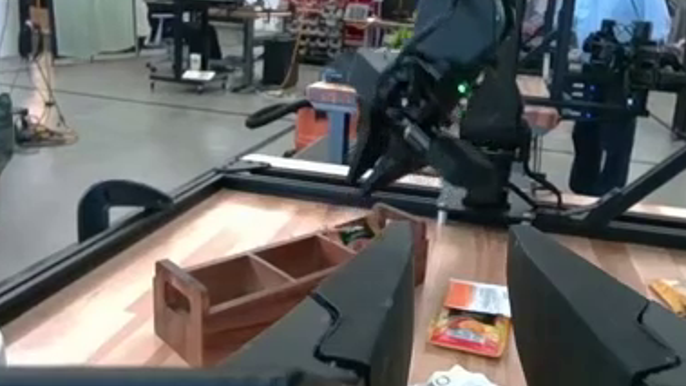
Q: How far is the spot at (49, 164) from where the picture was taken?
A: Depth: 383.3 cm.
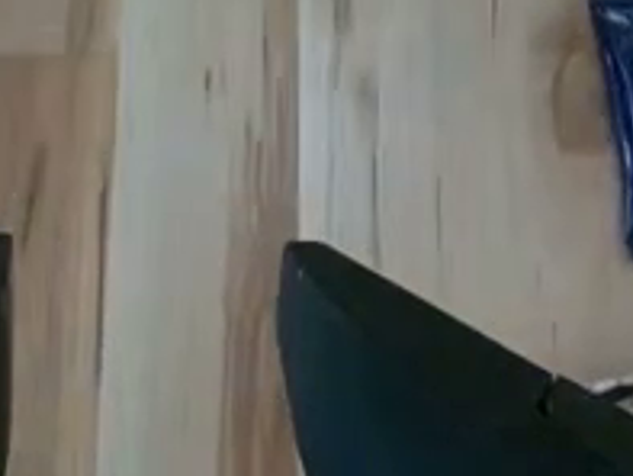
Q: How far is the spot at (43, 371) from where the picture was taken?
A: Depth: 23.9 cm.
